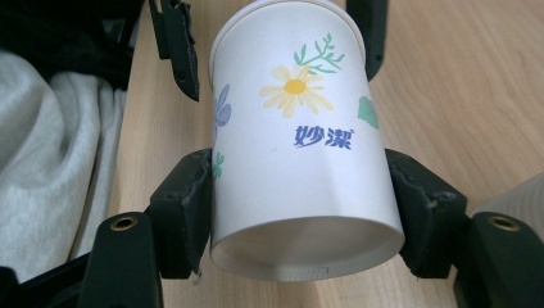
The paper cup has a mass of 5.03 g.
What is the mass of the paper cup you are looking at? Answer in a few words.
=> 5.03 g
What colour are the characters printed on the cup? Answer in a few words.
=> Blue
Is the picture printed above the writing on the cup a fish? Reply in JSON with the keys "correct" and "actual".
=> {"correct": false, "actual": "flower"}
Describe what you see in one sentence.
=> A white paper cup with a floral print and Chinese characters sits between black gripper fingers above a light wooden surface, with grey fabric off to the left.
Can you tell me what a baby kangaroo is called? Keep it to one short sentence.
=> A baby kangaroo is called a joey.
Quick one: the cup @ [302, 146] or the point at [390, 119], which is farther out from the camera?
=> Of the two, the point at [390, 119] and the cup @ [302, 146], the farther is the point at [390, 119].
